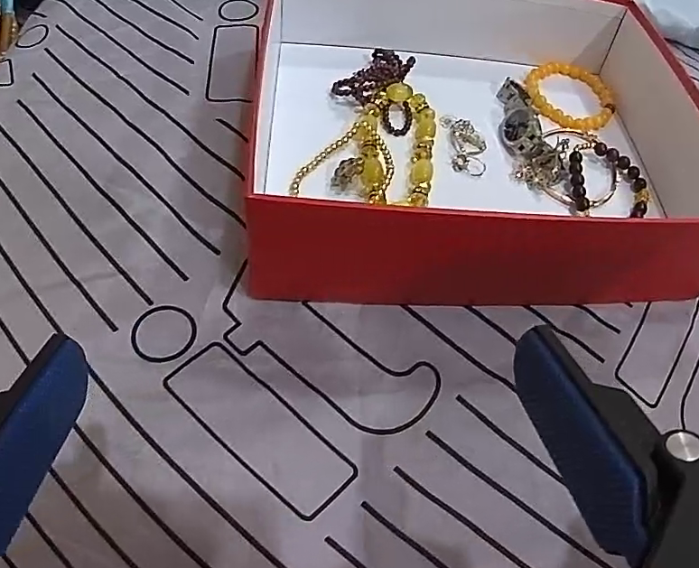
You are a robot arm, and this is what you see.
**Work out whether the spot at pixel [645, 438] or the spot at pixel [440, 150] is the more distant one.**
the spot at pixel [440, 150]

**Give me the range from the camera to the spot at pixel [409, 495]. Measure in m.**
0.197 meters

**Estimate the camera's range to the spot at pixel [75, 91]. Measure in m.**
0.275 meters

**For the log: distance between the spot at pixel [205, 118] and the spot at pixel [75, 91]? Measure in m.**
0.083 meters

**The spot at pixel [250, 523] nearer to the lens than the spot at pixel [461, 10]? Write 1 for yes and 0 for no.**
1

